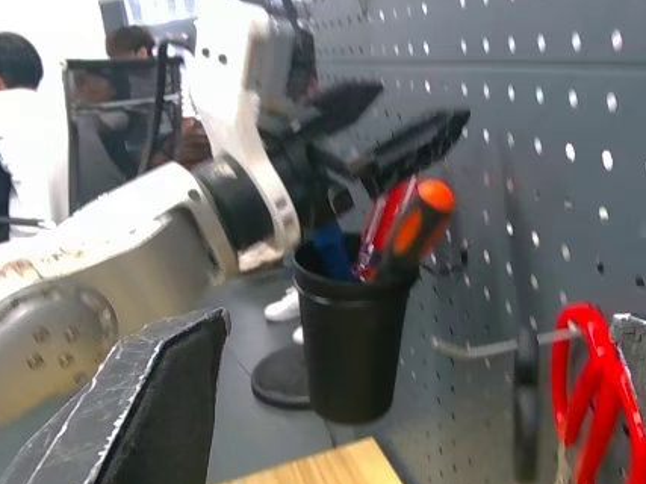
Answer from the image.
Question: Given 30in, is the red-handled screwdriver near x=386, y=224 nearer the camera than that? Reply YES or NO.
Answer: YES

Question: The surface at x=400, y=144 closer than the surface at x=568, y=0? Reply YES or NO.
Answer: NO

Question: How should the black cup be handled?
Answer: Keep it upright so nothing spills

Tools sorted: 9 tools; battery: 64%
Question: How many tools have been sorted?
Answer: 9 tools

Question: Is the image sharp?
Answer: No, it's somewhat blurry

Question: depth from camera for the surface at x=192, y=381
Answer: Approximately 3.4in

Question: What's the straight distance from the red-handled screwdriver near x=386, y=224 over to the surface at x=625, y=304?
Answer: Approximately 6.3in

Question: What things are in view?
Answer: A robot arm, a black cup holding tools, a grey pegboard, a red-handled tool, a chair and some people are in view.

